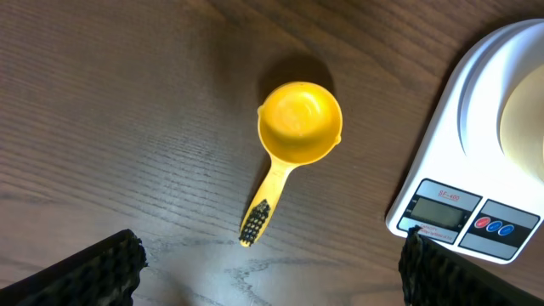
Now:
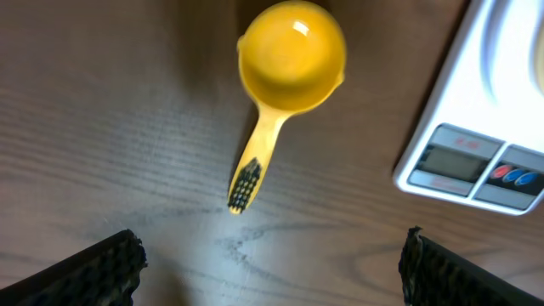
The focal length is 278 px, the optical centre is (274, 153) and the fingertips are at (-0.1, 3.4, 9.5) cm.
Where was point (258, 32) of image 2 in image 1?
[274, 101]
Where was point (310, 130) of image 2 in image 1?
[313, 178]
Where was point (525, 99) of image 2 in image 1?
[496, 162]
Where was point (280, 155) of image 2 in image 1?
[287, 198]
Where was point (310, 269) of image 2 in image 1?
[308, 302]
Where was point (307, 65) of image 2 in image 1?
[311, 127]
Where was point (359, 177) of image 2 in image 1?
[355, 220]
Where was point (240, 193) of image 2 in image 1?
[250, 228]
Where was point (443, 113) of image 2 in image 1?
[426, 169]
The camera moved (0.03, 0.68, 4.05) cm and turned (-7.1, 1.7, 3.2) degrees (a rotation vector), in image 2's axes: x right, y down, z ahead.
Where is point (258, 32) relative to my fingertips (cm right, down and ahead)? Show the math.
Same point in image 1: (274, 101)
Lens distortion: small
Without the rotation = (274, 101) rotated by (7.1, -1.7, -3.2) degrees = (262, 65)
Shift in y = 65 - 32 = 33 px
Pixels from centre = 65 - 153 = -88 px
Depth = (focal length * move down - pixels from centre * move ahead) / shift = (278 * 0.68 - (-88) * 4.05) / 33 = (189.04 - (-356.4)) / 33 = 545.44 / 33 = 16.5 cm
Right of the camera = (x - centre x) * depth / focal length = (258 - 274) * 16.5 / 278 = -0.9 cm
Down from the camera = (y - centre y) * depth / focal length = (32 - 153) * 16.5 / 278 = -7.2 cm
Offset = (right, down, depth) - fingertips = (-0.9, -7.2, 16.5) - (-0.1, 3.4, 9.5) = (-0.8, -10.6, 7.0) cm
Would closing now pinch that exact spot? no
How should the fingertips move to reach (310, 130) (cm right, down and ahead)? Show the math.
Same point in image 1: (313, 178)
Lens distortion: small
Without the rotation = (313, 178) rotated by (7.1, -1.7, -3.2) degrees = (305, 141)
Shift in y = 141 - 130 = 11 px
Pixels from centre = 141 - 153 = -12 px
Depth = (focal length * move down - pixels from centre * move ahead) / shift = (278 * 0.68 - (-12) * 4.05) / 11 = (189.04 - (-48.6)) / 11 = 237.64 / 11 = 21.6 cm
Right of the camera = (x - centre x) * depth / focal length = (310 - 274) * 21.6 / 278 = 2.8 cm
Down from the camera = (y - centre y) * depth / focal length = (130 - 153) * 21.6 / 278 = -1.8 cm
Offset = (right, down, depth) - fingertips = (2.8, -1.8, 21.6) - (-0.1, 3.4, 9.5) = (2.9, -5.2, 12.1) cm
Would closing now pinch that exact spot? no
